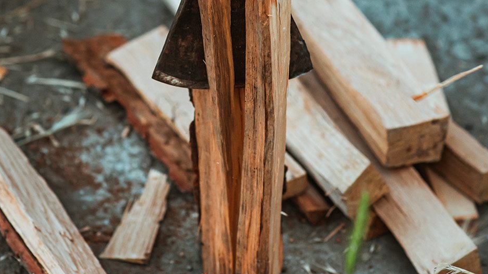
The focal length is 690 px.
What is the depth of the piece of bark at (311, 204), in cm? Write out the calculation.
Edge pixels: (302, 192), (324, 220)
Physical size: about 13.7 cm
Size in pixels = sqrt((324 - 302)^2 + (220 - 192)^2) = 36 px
Depth = focal length * physical size / size in pixels = 690 * 13.7 / 36 = 262.6 cm
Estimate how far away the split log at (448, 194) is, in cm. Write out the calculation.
Edge pixels: (424, 172), (478, 215)
Physical size: about 27.3 cm
Size in pixels = sqrt((478 - 424)^2 + (215 - 172)^2) = 69 px
Depth = focal length * physical size / size in pixels = 690 * 27.3 / 69 = 273.0 cm
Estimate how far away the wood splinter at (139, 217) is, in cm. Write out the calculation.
Edge pixels: (165, 174), (115, 259)
Physical size: about 37.4 cm
Size in pixels = sqrt((165 - 115)^2 + (259 - 174)^2) = 99 px
Depth = focal length * physical size / size in pixels = 690 * 37.4 / 99 = 260.7 cm
